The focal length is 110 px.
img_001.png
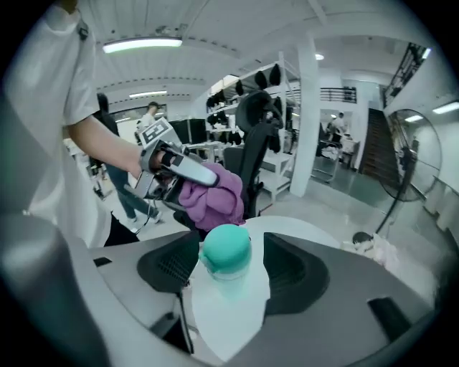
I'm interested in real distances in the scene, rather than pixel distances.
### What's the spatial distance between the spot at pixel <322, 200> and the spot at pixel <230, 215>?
1.95 m

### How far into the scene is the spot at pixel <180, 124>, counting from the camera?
1.83 m

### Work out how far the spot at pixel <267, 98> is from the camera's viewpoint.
0.38 m

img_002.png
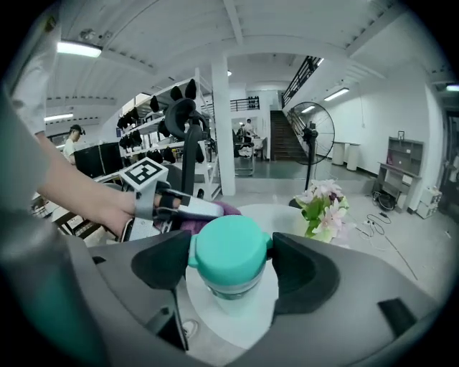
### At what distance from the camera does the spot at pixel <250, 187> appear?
2.01 m

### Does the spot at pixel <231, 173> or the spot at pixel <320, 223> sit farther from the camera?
The spot at pixel <231, 173>

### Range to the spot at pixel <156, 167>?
0.17 m

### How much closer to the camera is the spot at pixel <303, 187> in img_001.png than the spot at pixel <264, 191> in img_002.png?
0.37 m

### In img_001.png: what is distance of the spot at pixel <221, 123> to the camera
2.16 m

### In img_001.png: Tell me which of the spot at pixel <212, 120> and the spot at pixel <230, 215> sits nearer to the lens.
The spot at pixel <230, 215>

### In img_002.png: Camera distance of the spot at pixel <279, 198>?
1.75 m

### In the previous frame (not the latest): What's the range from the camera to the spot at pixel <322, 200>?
1.42 m

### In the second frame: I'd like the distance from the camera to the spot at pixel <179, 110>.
0.36 m

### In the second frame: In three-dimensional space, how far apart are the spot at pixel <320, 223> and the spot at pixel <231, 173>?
1.76 m

